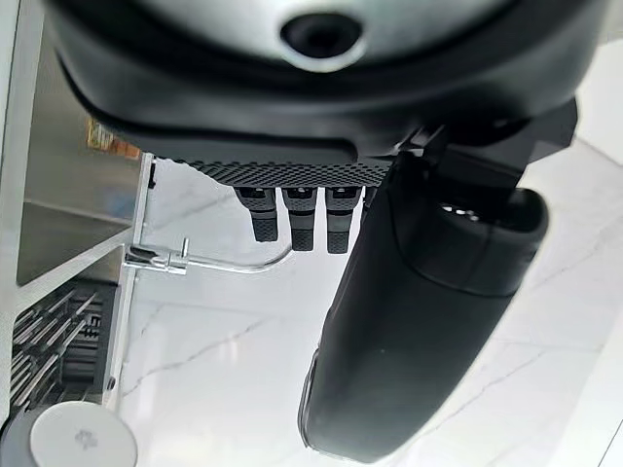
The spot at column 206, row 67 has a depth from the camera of 48mm.
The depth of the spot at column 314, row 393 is 86mm.
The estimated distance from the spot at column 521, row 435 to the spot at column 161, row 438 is 1132mm.
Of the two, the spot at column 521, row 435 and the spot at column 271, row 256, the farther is the spot at column 521, row 435.
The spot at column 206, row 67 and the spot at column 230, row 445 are 1008mm apart.
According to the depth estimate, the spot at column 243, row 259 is 709mm from the camera.
